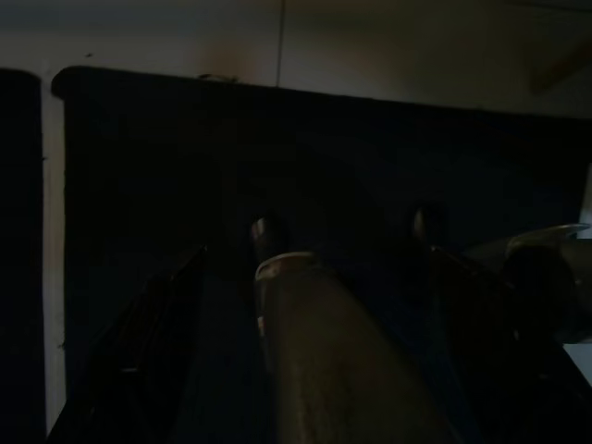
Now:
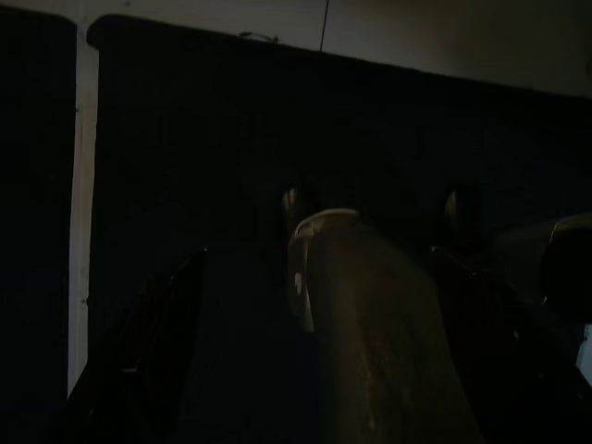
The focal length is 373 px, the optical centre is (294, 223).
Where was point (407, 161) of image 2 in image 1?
[362, 196]
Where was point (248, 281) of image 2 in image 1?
[215, 326]
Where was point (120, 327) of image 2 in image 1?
on the gripper
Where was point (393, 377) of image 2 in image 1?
on the gripper
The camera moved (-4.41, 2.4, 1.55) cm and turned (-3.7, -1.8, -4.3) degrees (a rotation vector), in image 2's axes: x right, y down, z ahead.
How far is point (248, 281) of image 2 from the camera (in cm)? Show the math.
In image 1: (215, 326)
Lens distortion: small
Without the rotation = (215, 326) rotated by (3.7, 1.8, 4.3) degrees = (222, 294)
Disparity in x = 222 - 248 = -26 px
Pixels from centre = 222 - 294 = -72 px
Depth = (focal length * move right - pixels from centre * move ahead) / disparity = (373 * (-4.41) - (-72) * 1.55) / (-26) = (-1644.93 - (-111.6)) / (-26) = -1533.33 / (-26) = 59.0 cm
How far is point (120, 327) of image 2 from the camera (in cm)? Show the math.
In image 1: it moves with the camera, so can't triangulate
Depth ≈ 7.2 cm
